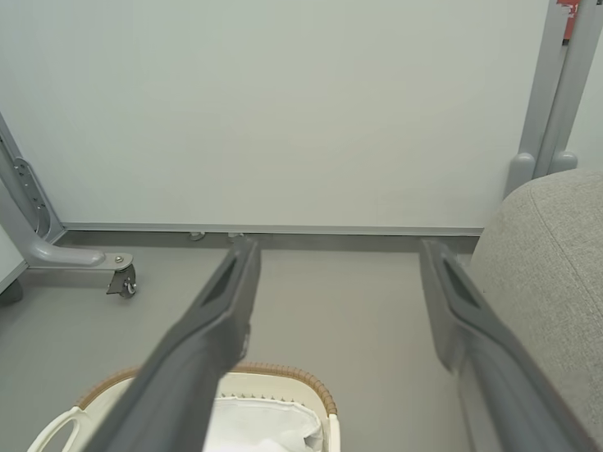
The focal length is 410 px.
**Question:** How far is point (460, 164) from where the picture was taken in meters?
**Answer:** 0.695 metres

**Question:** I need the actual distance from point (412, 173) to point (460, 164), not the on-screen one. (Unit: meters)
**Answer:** 0.085 metres

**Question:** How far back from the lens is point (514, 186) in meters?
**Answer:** 0.688 metres

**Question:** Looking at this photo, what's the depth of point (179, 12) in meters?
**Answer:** 0.630 metres

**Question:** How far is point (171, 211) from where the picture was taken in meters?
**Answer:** 0.858 metres

